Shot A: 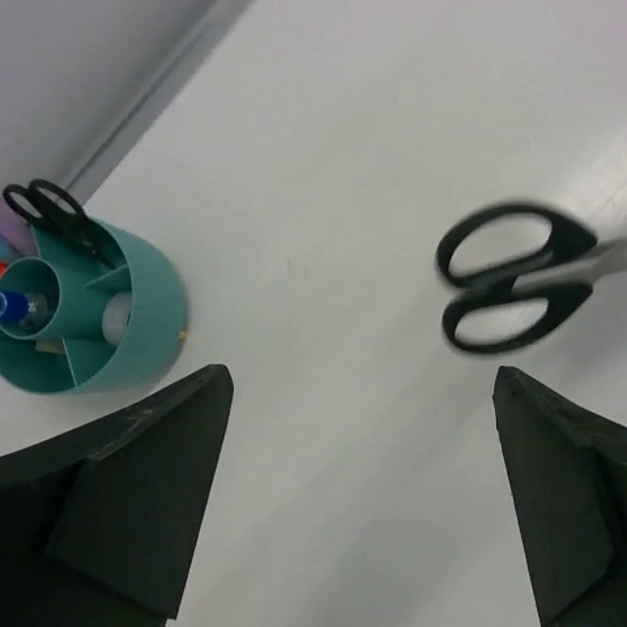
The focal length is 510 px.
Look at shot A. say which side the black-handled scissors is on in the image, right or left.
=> right
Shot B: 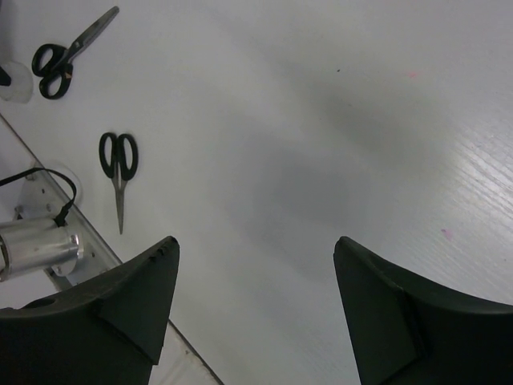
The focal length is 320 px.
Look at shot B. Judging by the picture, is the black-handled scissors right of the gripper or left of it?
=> left
